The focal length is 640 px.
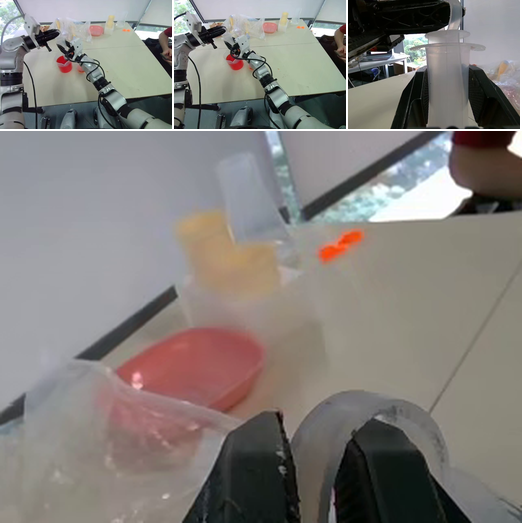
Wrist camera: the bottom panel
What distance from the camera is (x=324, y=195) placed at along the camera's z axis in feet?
3.45

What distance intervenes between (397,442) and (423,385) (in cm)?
41.7

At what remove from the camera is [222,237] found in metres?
0.67

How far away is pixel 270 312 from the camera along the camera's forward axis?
0.61m

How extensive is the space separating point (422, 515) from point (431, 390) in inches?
16.58

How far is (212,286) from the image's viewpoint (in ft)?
2.21

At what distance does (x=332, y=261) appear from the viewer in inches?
29.29

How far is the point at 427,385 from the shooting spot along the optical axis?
483 mm

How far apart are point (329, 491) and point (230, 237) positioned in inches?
22.95

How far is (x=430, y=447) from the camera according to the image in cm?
10.2

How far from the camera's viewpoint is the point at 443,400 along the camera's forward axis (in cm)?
46.0

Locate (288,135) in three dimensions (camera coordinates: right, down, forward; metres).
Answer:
(0.042, -0.287, 0.990)

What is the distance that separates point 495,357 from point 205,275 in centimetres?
31.6

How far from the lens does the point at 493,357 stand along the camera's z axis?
19.14 inches

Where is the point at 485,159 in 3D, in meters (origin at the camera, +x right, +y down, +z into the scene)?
(0.376, -0.280, 1.105)

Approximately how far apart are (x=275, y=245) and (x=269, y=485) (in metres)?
0.53

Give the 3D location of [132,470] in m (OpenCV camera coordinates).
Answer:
(-0.087, 0.097, 0.427)

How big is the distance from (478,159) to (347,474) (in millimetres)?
1134
